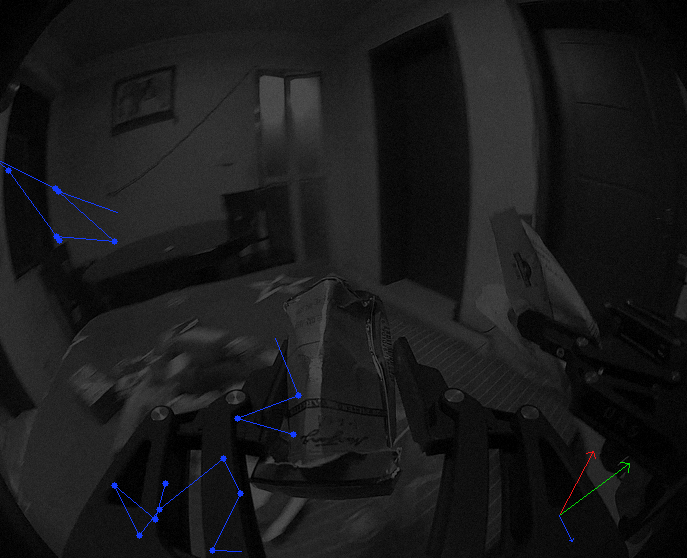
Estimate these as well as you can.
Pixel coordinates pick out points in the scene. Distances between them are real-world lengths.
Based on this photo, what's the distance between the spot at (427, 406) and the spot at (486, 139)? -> approx. 152.8 centimeters
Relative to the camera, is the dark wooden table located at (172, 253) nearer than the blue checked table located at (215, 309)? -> no
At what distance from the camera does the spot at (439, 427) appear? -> approx. 6.3 centimeters
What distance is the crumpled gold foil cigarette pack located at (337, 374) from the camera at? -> approx. 8.4 centimeters
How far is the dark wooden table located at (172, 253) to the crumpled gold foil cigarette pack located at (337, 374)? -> approx. 119.3 centimeters
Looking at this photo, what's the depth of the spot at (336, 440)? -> approx. 6.9 centimeters
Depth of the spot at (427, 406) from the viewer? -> approx. 7.0 centimeters
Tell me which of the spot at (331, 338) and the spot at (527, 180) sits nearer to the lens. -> the spot at (331, 338)
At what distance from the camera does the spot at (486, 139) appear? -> approx. 112.8 centimeters
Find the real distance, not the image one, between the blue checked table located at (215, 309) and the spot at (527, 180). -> approx. 140.0 centimeters
